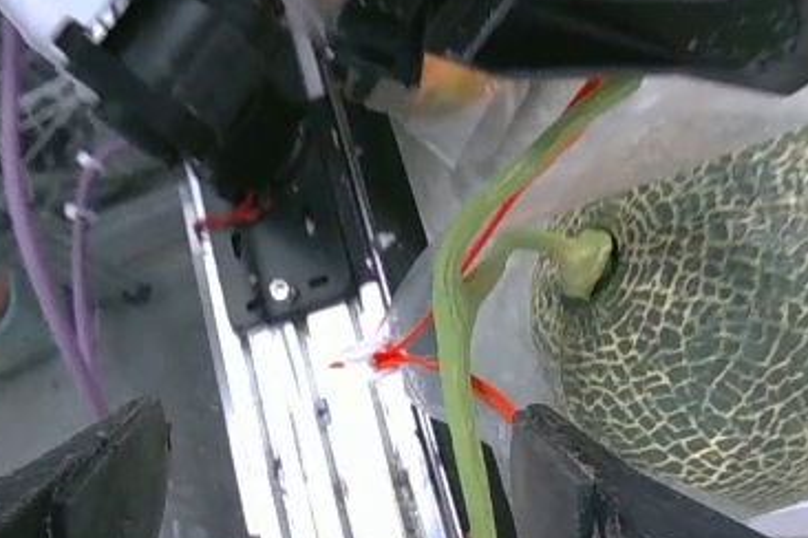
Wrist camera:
Query: How much space is there between your fingertips and the netted melon @ 764,327 in cm?
Result: Something like 11.7 cm.
